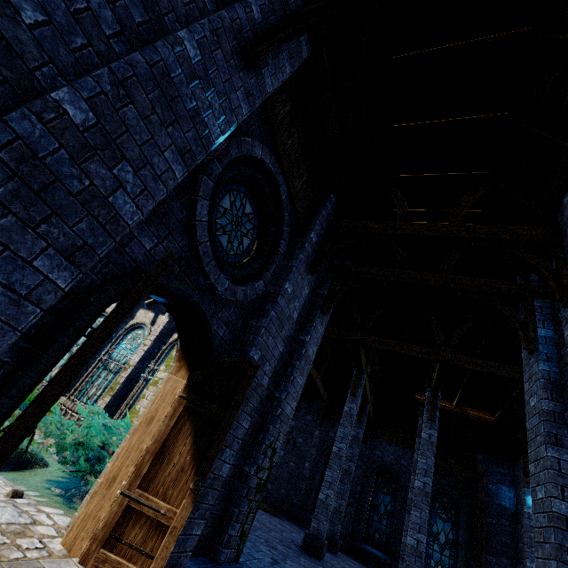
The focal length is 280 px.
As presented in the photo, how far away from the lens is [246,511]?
5277 mm

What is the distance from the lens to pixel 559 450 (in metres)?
4.47

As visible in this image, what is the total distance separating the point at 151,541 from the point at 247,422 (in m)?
1.98

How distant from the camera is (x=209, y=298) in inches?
165

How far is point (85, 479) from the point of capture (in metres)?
4.67

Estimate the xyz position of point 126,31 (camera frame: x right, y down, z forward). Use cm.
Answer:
(-143, -229, 258)

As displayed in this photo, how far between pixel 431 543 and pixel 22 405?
19138 mm

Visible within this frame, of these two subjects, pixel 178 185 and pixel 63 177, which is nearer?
pixel 63 177

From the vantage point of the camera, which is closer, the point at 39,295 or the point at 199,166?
the point at 39,295

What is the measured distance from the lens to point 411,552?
8906 mm

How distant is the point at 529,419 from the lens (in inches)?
210

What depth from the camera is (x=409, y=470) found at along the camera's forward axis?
16375 millimetres

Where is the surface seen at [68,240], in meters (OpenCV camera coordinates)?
(-1.63, -0.33, 2.14)

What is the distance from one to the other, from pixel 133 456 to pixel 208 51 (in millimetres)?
4835

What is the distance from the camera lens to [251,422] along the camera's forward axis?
5.60 meters

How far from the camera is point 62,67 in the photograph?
7.23 ft

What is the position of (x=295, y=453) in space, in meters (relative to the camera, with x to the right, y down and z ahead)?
(0.72, 11.10, 18.55)

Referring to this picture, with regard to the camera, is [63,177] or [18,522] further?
[18,522]

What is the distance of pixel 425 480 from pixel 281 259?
985 cm

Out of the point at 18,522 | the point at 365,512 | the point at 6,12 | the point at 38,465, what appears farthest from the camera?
the point at 365,512

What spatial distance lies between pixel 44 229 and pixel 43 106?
824mm

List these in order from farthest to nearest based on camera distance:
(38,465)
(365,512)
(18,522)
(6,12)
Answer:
(365,512) → (38,465) → (18,522) → (6,12)

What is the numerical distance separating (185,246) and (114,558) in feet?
11.4
